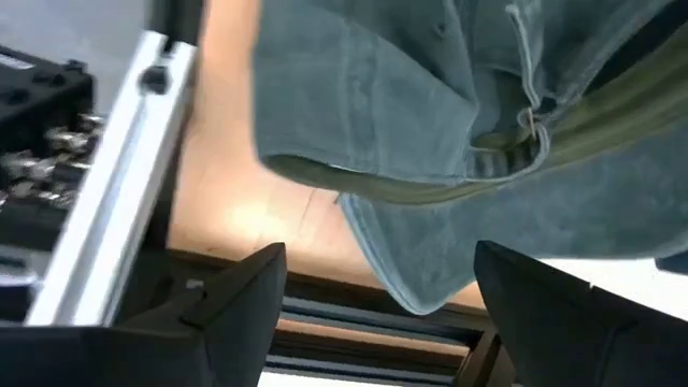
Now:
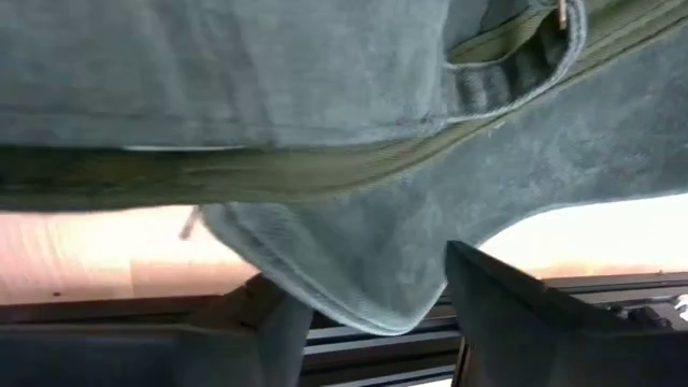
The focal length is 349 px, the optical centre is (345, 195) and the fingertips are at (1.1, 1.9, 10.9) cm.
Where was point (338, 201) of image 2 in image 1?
[395, 210]
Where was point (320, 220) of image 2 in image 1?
[384, 218]
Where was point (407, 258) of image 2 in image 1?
[428, 262]
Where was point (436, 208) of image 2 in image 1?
[452, 234]
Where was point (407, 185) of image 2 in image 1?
[434, 214]
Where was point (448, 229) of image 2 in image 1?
[461, 249]
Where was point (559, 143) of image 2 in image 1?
[543, 208]
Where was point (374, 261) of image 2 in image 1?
[407, 254]
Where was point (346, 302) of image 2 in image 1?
[390, 272]
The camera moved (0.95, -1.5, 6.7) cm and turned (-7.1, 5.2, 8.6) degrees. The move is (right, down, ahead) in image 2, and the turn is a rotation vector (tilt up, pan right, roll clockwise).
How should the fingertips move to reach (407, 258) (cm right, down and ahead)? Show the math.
Same point in image 1: (428, 262)
Lens distortion: small
With the camera's turn undone = (428, 262) rotated by (7.1, -5.2, -8.6) degrees = (400, 207)
Disparity in y = 207 - 258 = -51 px
Pixels from centre = 207 - 195 = 12 px
Depth = (focal length * move down - pixels from centre * move ahead) / disparity = (349 * (-1.5) - 12 * 6.7) / (-51) = (-523.5 - 80.4) / (-51) = -603.9 / (-51) = 11.8 cm
Right of the camera = (x - centre x) * depth / focal length = (407 - 345) * 11.8 / 349 = 2.1 cm
Down from the camera = (y - centre y) * depth / focal length = (258 - 195) * 11.8 / 349 = 2.1 cm
Offset = (right, down, depth) - fingertips = (2.1, 2.1, 11.8) - (1.1, 1.9, 10.9) = (1.0, 0.2, 0.9) cm
If I closed now, would that point be between the fingertips? maybe
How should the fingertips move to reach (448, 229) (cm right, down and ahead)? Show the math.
Same point in image 1: (461, 249)
Lens distortion: small
With the camera's turn undone = (461, 249) rotated by (7.1, -5.2, -8.6) degrees = (429, 190)
Disparity in y = 190 - 229 = -39 px
Pixels from centre = 190 - 195 = -5 px
Depth = (focal length * move down - pixels from centre * move ahead) / disparity = (349 * (-1.5) - (-5) * 6.7) / (-39) = (-523.5 - (-33.5)) / (-39) = -490 / (-39) = 12.6 cm
Right of the camera = (x - centre x) * depth / focal length = (448 - 345) * 12.6 / 349 = 3.7 cm
Down from the camera = (y - centre y) * depth / focal length = (229 - 195) * 12.6 / 349 = 1.2 cm
Offset = (right, down, depth) - fingertips = (3.7, 1.2, 12.6) - (1.1, 1.9, 10.9) = (2.6, -0.7, 1.7) cm
If I closed now, would that point be between the fingertips? no
